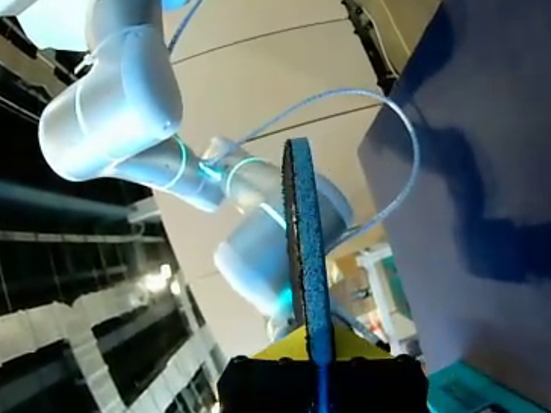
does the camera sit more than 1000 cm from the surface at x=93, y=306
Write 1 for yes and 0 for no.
0

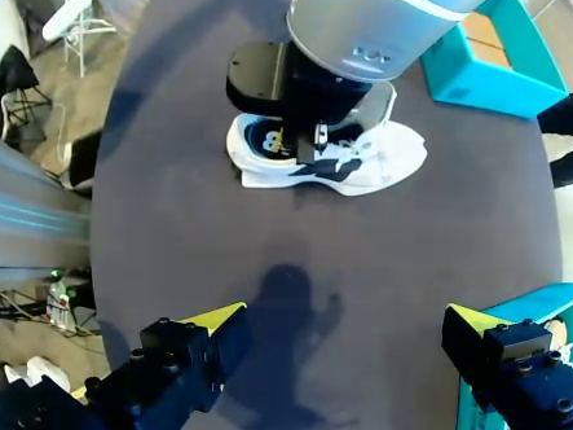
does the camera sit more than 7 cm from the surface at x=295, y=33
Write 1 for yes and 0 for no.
1

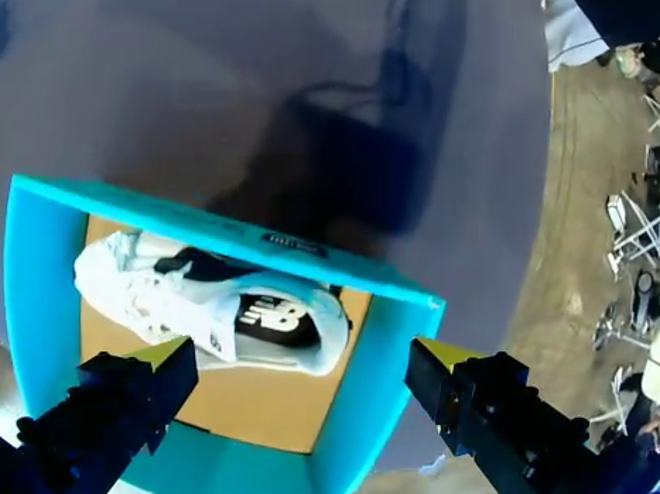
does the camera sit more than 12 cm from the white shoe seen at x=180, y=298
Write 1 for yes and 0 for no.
1

